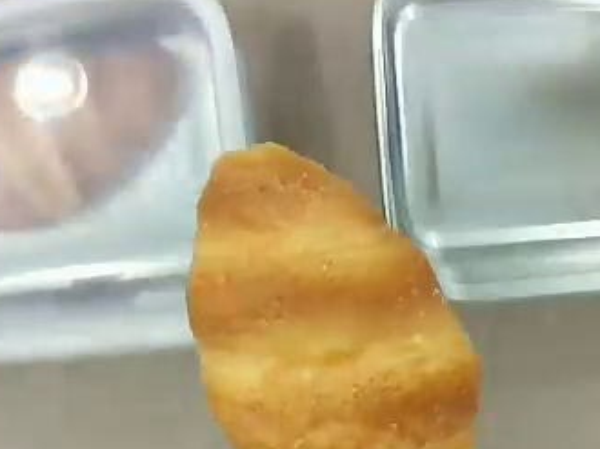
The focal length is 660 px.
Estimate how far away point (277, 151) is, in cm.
11.8
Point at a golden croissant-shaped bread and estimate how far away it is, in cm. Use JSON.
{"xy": [339, 362], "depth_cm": 10.7}
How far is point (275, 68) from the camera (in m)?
0.274
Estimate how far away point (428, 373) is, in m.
0.111
